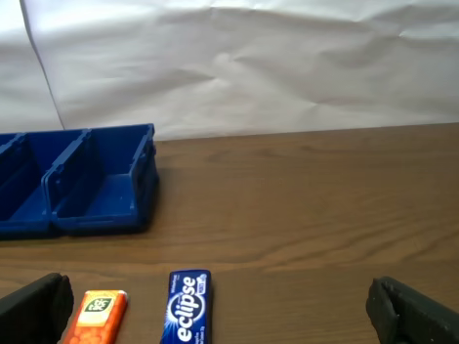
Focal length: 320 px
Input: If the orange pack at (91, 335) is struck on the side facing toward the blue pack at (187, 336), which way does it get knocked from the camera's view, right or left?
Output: left
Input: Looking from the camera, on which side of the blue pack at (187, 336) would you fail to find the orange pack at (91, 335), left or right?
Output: right
